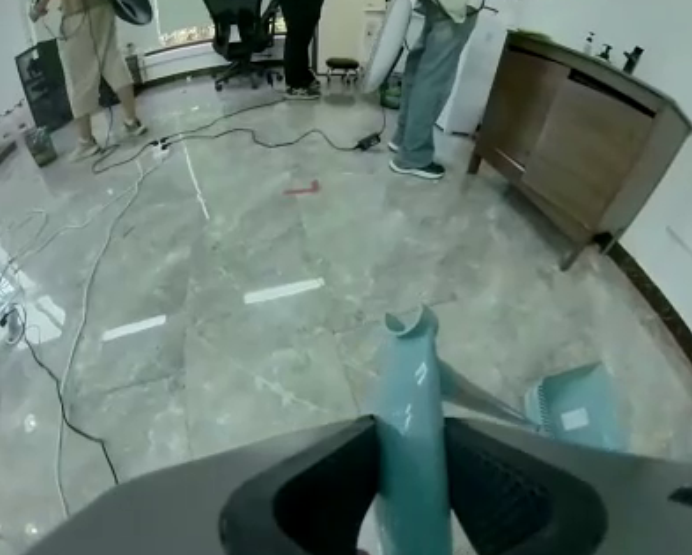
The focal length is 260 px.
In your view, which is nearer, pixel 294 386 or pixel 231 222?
pixel 294 386

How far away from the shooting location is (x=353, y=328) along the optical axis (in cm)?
74.0

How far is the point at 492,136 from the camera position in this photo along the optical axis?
3.695 ft

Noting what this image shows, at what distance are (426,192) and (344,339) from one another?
84.8 cm

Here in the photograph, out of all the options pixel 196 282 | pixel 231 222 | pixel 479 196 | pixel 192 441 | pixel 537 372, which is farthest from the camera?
pixel 479 196

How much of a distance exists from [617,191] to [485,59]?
142.1 centimetres

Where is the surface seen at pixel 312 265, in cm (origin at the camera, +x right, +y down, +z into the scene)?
(-11.1, -4.1, 89.2)

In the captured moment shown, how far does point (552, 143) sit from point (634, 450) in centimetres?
115.7

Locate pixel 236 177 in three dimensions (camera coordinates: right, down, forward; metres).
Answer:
(-0.541, -0.481, 1.262)

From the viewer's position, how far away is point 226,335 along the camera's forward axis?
73.0 cm

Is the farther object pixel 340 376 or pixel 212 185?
pixel 212 185

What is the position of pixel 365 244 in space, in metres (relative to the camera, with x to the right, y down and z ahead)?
(0.068, -0.121, 0.960)

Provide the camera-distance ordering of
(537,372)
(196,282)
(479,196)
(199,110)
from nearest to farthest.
(537,372), (196,282), (479,196), (199,110)

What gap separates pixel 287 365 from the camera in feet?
2.208

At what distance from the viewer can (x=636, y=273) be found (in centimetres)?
82.7

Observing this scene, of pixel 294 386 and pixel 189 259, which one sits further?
pixel 189 259

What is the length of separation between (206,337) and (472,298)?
815mm

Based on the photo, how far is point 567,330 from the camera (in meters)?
0.709

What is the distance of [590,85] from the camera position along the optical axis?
0.571 m

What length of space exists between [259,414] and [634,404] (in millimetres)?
1167

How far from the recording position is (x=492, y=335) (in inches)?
28.02

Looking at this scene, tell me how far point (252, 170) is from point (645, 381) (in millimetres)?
1957

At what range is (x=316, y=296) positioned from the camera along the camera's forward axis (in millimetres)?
810
